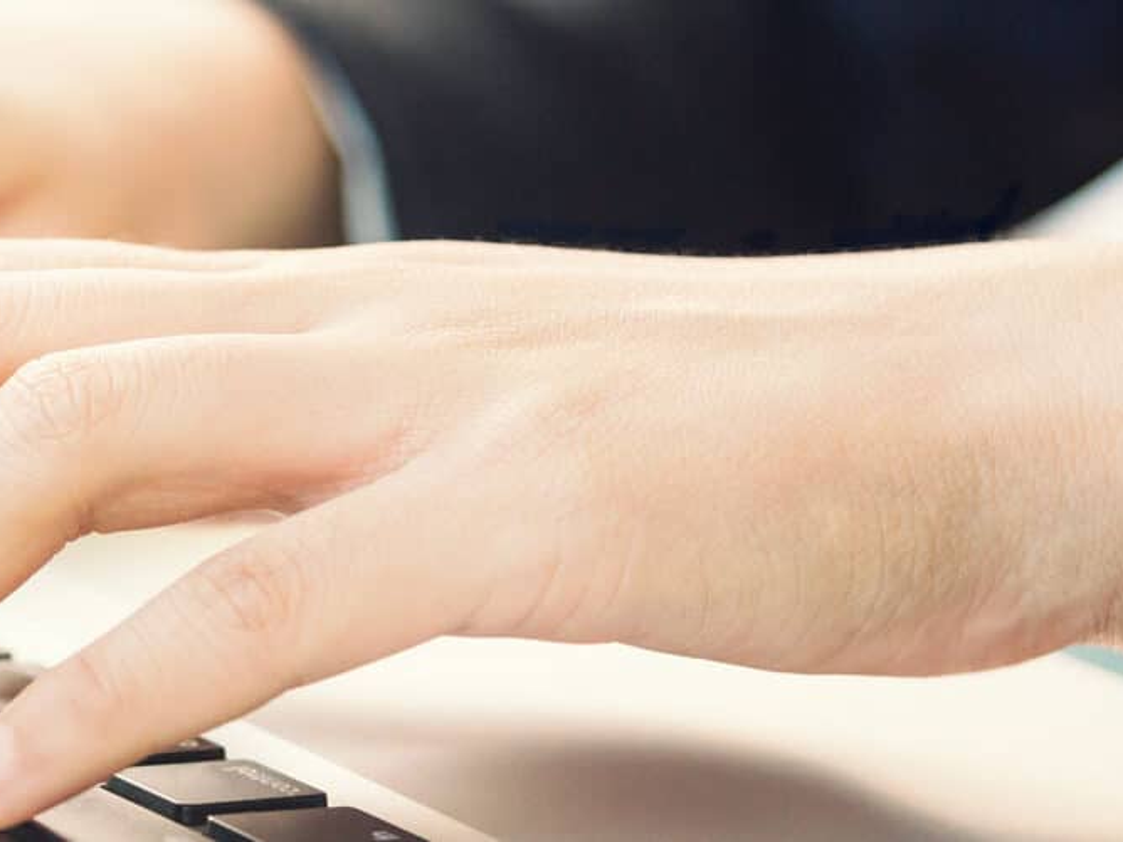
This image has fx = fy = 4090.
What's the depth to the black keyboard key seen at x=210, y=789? Measured from the camera, the black keyboard key seen at x=210, y=789 is 319 mm away.
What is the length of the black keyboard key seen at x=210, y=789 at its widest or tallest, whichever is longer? At full length, the black keyboard key seen at x=210, y=789 measures close to 17 mm.
